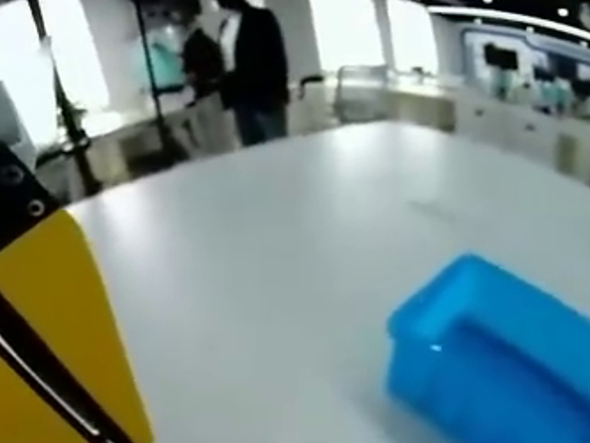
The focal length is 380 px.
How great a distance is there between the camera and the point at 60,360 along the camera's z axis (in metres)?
0.050

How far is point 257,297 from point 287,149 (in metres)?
0.560

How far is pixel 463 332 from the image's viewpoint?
0.269m

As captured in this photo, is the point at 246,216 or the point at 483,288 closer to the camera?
the point at 483,288

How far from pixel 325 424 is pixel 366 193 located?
400 millimetres

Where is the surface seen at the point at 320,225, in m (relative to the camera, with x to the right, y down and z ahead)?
(0.031, 0.004, 0.457)

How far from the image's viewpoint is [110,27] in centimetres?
285.4

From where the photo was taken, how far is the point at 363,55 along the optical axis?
444.2cm

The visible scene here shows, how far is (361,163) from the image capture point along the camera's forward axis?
70.8cm

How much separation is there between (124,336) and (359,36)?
16.032 feet

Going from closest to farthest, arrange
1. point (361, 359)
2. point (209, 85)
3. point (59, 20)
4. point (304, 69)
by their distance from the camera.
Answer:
1. point (361, 359)
2. point (209, 85)
3. point (59, 20)
4. point (304, 69)

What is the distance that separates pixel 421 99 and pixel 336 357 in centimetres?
287.7

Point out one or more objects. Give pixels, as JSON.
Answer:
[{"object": "bright blue rectangular plastic container", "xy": [514, 383]}]

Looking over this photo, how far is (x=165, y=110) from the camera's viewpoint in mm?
2049

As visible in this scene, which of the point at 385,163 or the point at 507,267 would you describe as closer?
the point at 507,267

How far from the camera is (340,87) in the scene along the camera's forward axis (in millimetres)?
2709

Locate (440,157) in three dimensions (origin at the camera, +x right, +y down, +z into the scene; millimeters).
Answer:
(318, -150, 762)

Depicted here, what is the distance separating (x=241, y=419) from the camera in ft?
0.663
